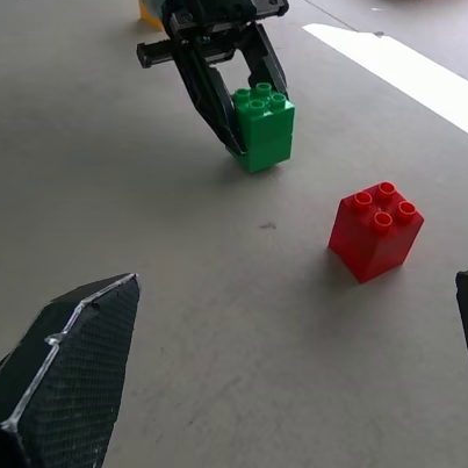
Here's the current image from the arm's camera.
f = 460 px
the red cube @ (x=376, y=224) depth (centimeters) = 21.7
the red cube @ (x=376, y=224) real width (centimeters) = 4.5
